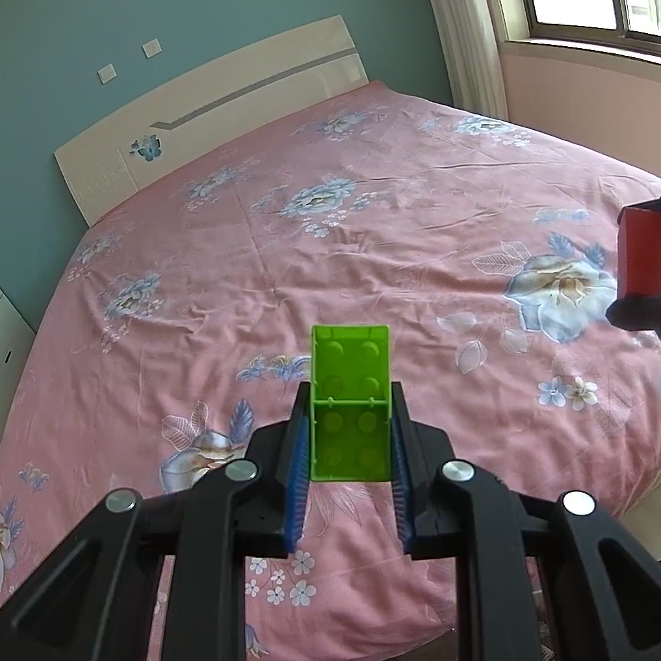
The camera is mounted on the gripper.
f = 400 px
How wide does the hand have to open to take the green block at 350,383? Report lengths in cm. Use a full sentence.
Measured across, the green block at 350,383 comes to 2.2 cm.

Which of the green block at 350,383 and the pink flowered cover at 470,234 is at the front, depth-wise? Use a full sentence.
Of the green block at 350,383 and the pink flowered cover at 470,234, the lower depth value goes to the green block.

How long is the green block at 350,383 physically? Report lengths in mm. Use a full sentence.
In real life, the green block at 350,383 is about 43 mm long.

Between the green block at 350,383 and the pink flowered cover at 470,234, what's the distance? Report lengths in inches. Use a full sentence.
The Euclidean distance from the green block at 350,383 to the pink flowered cover at 470,234 measures 27.9 in.

